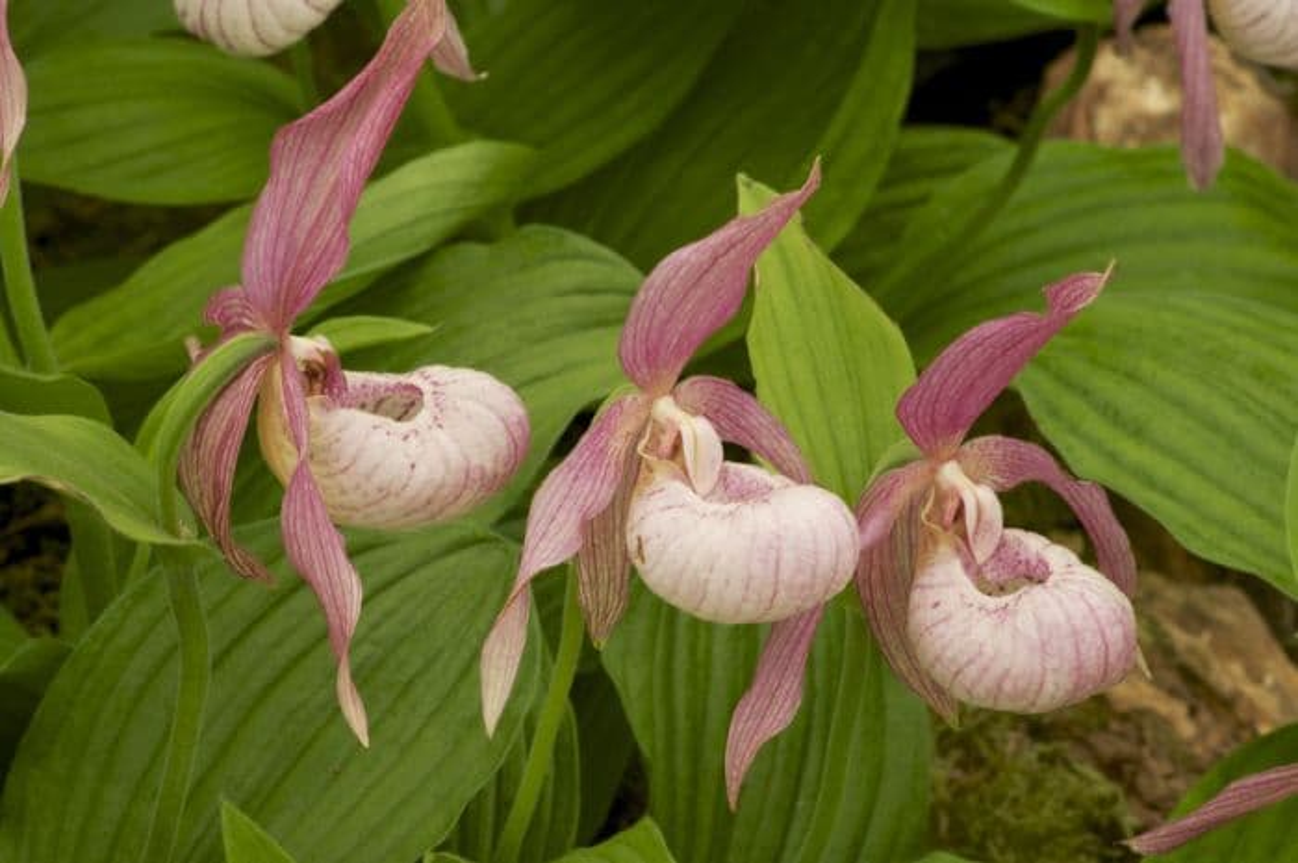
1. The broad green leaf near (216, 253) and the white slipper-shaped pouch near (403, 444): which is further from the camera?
The broad green leaf
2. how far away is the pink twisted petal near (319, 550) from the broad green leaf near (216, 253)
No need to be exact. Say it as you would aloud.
Twenty centimetres
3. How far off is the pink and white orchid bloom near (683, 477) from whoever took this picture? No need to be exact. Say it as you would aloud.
Fifty-five centimetres
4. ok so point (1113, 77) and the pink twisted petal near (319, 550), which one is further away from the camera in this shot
Point (1113, 77)
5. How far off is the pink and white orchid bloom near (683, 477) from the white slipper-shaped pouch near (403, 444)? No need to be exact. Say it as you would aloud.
Five centimetres
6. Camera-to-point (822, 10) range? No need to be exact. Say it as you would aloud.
Eighty-two centimetres
